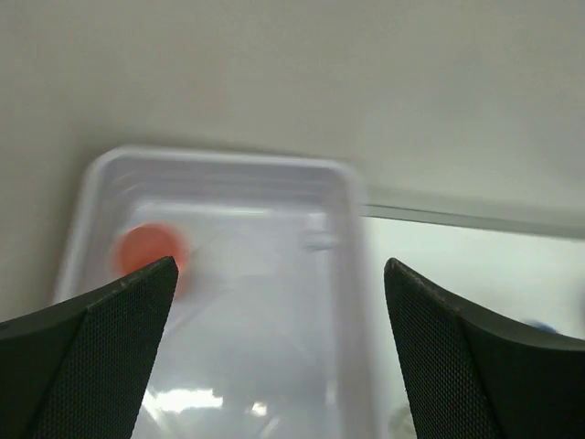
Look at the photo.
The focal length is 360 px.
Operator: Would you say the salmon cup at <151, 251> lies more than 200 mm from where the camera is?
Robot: Yep.
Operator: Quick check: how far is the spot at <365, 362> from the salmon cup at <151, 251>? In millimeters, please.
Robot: About 308 mm apart.
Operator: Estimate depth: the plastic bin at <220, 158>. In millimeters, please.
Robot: It's about 533 mm away.
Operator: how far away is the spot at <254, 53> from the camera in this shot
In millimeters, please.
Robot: The depth is 378 mm.
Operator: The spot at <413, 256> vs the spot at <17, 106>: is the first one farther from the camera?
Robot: Yep.
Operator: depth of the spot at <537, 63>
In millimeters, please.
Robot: It's about 367 mm away.
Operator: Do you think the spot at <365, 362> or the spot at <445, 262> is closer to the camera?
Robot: The closer one is the spot at <365, 362>.
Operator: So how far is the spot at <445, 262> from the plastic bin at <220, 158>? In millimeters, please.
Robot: approx 430 mm
